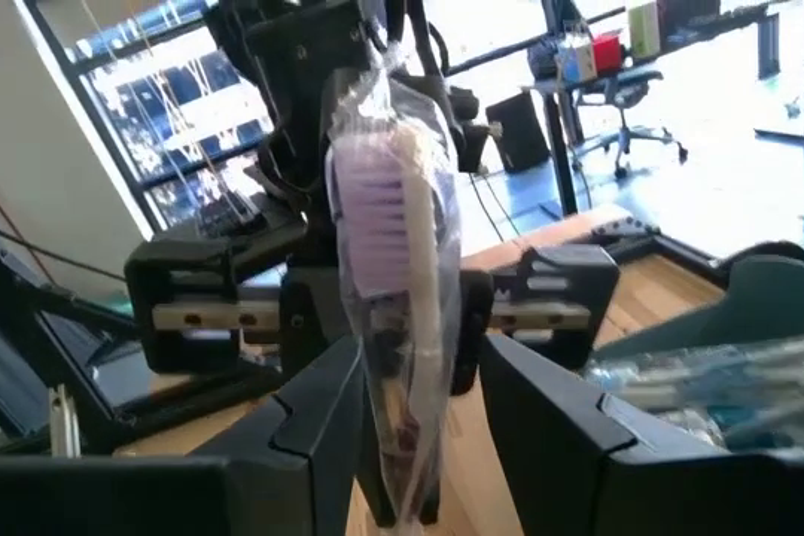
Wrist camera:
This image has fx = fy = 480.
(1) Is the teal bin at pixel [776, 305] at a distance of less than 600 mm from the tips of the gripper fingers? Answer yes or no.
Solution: yes
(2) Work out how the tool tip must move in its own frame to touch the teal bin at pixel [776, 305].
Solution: right 307 mm; down 109 mm; forward 255 mm
